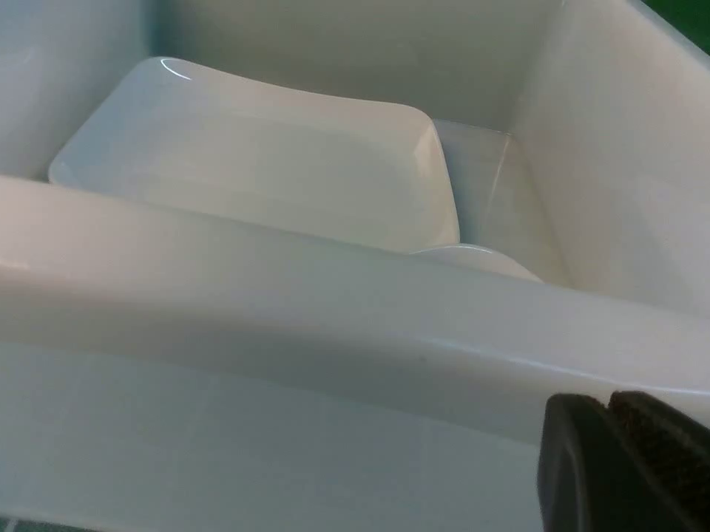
**Question:** Which is farther away in this picture, pixel (524, 245) or pixel (131, 66)?
**Answer:** Farther: pixel (131, 66)

**Question:** Pixel (628, 243): less than 60 centimetres from camera? (Y/N)
**Answer:** Y.

**Question:** Which one is closer up, pixel (456, 177) or pixel (708, 246)?
**Answer:** Pixel (708, 246) is closer to the camera.

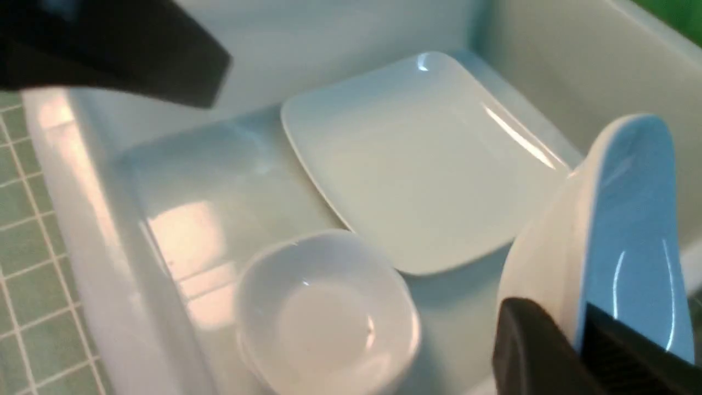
**Question:** Which is farther away in this picture, pixel (523, 160) or the white tub near (83, 208)?
**Answer:** Farther: pixel (523, 160)

**Question:** Pixel (656, 71): less than 100 centimetres from camera? (Y/N)
**Answer:** Y.

**Question:** Which one is closer up, pixel (452, 261) or pixel (502, 151)?
**Answer:** Pixel (452, 261) is closer to the camera.

